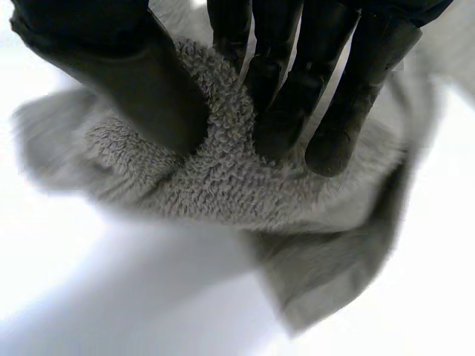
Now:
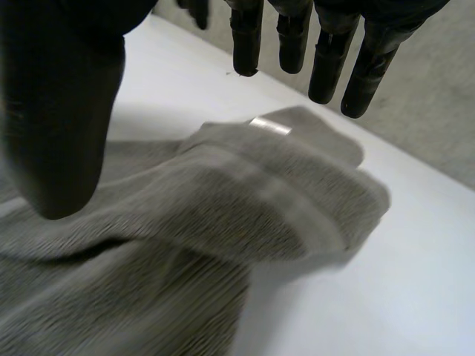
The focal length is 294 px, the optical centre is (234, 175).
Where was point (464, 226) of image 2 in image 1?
out of view
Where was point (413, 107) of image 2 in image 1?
out of view
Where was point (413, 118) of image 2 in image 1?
out of view
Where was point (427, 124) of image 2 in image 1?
out of view
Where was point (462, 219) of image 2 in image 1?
out of view
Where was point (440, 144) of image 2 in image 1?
out of view
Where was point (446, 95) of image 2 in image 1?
out of view
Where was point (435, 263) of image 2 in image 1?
out of view
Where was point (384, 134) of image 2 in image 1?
out of view
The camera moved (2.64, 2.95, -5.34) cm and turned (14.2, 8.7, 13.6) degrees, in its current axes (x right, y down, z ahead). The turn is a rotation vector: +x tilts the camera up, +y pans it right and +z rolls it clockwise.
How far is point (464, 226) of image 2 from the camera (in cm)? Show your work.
Same point in image 1: out of view, so can't triangulate
Estimated depth ≈ 45.8 cm
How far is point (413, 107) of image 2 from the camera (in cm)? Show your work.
Same point in image 1: out of view, so can't triangulate
Estimated depth ≈ 65.0 cm
